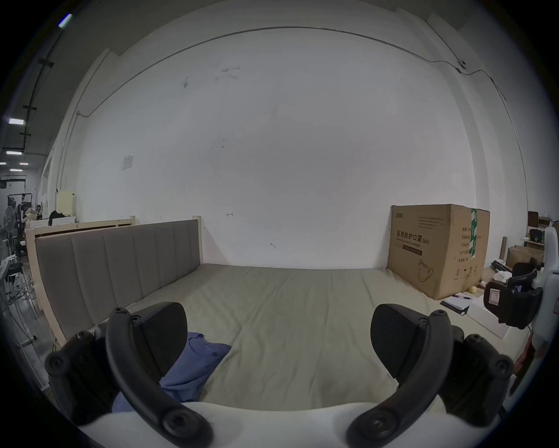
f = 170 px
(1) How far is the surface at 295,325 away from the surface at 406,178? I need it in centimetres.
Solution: 136.1 centimetres.
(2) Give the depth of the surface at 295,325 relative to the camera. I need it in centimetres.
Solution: 53.1 centimetres.
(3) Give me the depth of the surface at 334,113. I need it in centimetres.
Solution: 108.8 centimetres.
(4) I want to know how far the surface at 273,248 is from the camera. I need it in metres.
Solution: 1.212 metres.
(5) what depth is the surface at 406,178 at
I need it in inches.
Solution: 42.3 inches.
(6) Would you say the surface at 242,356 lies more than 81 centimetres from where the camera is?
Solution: No.
